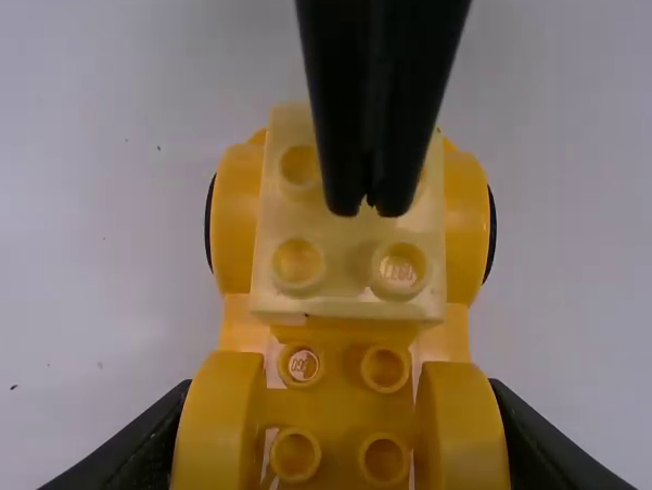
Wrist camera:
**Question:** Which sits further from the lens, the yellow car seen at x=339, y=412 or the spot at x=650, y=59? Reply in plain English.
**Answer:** Between the yellow car seen at x=339, y=412 and the spot at x=650, y=59, the one that lies farther from the camera is the spot at x=650, y=59.

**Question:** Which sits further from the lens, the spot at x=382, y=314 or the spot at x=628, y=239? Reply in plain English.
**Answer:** Between the spot at x=382, y=314 and the spot at x=628, y=239, the one that lies farther from the camera is the spot at x=628, y=239.

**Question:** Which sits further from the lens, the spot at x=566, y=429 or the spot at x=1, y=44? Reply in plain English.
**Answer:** Between the spot at x=566, y=429 and the spot at x=1, y=44, the one that lies farther from the camera is the spot at x=1, y=44.

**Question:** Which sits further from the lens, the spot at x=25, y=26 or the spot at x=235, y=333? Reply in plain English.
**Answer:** Between the spot at x=25, y=26 and the spot at x=235, y=333, the one that lies farther from the camera is the spot at x=25, y=26.

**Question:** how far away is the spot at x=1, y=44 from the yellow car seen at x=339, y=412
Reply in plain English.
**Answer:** A string stretched from the yellow car seen at x=339, y=412 to the spot at x=1, y=44 would measure 167 millimetres.

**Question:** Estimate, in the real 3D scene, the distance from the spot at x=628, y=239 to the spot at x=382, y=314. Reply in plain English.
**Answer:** distance from the spot at x=628, y=239 to the spot at x=382, y=314 is roughly 83 millimetres

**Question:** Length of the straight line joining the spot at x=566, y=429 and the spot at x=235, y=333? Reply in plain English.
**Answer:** Measured in 3D, the distance from the spot at x=566, y=429 to the spot at x=235, y=333 is 80 millimetres.

